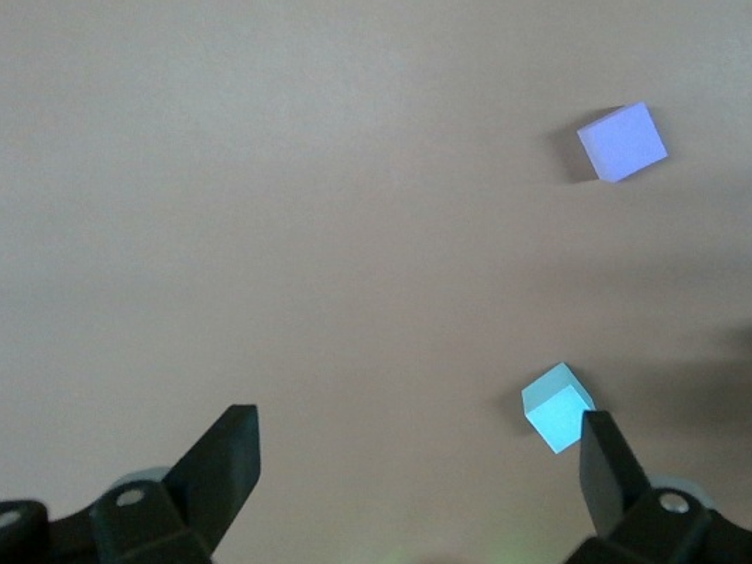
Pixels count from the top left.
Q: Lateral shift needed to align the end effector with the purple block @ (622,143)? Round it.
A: Probably 17 cm to the right.
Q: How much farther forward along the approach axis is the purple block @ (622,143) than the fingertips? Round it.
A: 38 cm ahead.
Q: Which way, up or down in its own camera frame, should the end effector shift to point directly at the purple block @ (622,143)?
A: Up in the wrist-cam view.
